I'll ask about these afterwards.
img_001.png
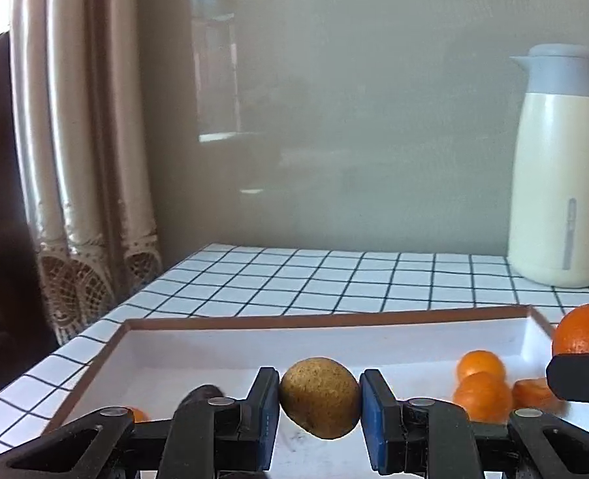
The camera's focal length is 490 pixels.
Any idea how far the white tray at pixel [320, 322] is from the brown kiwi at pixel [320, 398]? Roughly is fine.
241 millimetres
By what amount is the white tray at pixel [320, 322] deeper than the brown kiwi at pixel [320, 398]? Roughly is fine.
240 millimetres
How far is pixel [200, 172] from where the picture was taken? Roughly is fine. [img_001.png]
745 millimetres
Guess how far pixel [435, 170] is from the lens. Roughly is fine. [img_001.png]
637 millimetres
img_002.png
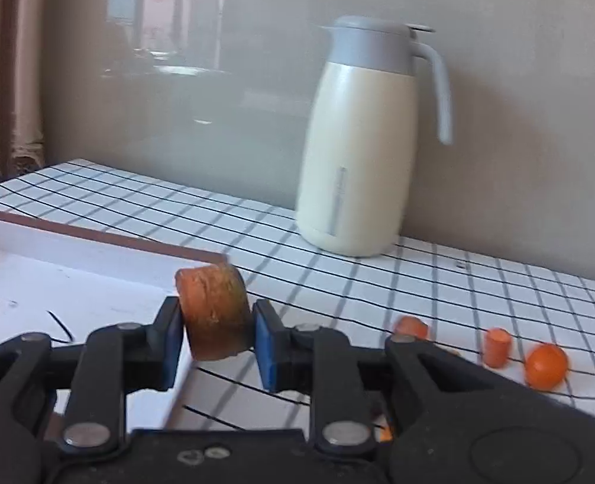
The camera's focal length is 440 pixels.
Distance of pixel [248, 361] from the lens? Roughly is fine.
334 millimetres
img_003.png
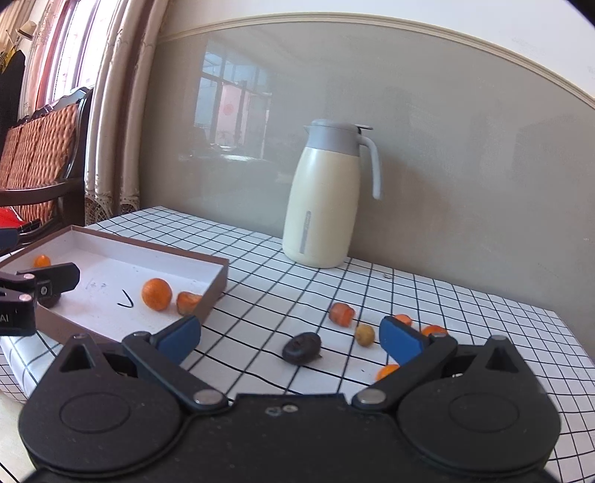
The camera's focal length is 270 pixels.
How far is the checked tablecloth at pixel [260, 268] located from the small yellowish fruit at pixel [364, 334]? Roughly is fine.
238 millimetres
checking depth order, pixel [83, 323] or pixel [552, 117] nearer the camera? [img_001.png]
pixel [552, 117]
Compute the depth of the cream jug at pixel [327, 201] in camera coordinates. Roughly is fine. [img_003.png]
478 millimetres
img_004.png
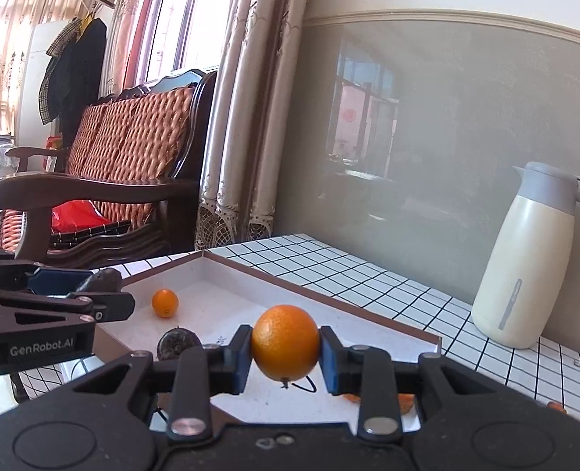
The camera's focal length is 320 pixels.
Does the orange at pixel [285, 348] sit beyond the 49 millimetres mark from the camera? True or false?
true
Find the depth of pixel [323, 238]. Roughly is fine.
773 millimetres
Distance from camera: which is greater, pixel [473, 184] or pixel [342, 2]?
pixel [342, 2]
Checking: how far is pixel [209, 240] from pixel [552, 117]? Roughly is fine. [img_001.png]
530 millimetres
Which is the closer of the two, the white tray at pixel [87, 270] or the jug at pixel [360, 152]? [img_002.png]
the white tray
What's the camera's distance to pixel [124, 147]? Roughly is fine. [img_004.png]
1141 millimetres
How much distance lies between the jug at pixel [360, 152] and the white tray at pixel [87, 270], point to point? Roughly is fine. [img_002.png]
310 millimetres
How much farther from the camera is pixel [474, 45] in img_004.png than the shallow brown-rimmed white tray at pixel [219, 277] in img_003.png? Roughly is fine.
127 millimetres
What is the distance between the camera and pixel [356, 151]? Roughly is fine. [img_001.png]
664 millimetres
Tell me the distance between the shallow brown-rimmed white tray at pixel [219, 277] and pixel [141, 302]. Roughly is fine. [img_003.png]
114 millimetres
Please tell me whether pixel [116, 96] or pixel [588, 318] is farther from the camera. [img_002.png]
pixel [116, 96]
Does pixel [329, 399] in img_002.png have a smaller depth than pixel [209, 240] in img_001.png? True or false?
true
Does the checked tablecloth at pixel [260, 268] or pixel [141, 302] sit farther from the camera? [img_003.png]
the checked tablecloth at pixel [260, 268]
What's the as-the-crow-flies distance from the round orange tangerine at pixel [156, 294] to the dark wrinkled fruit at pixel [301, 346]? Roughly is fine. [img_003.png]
183 millimetres
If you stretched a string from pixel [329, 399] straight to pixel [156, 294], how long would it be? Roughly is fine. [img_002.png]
342 millimetres
